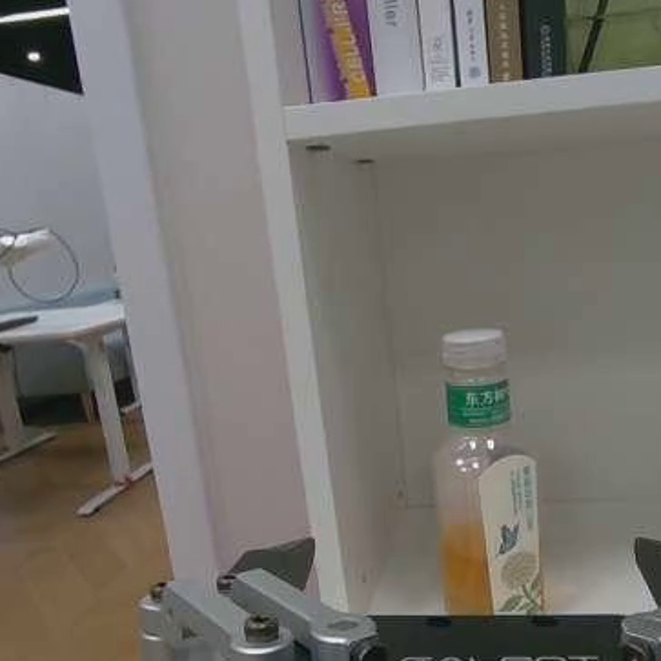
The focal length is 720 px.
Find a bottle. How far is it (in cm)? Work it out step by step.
Position in the image: (483, 477)
Edge pixels: (434, 474), (535, 469)
Size in pixels = √((535 - 434)² + (474 - 469)²) = 101 px
Physical size ≈ 6.6 cm
Depth = focal length · physical size / size in pixels = 720 · 6.6 / 101 = 47.0 cm
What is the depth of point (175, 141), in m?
0.660
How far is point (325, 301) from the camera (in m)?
0.463
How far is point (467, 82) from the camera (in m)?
0.436
